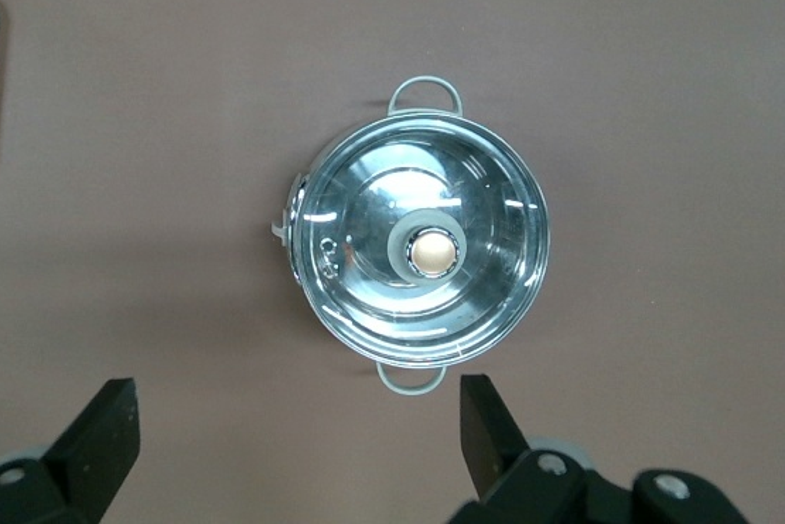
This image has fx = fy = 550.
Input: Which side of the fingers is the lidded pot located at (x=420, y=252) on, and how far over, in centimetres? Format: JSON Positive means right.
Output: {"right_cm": 8.6}
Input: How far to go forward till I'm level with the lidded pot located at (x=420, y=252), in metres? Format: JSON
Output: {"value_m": 0.300}
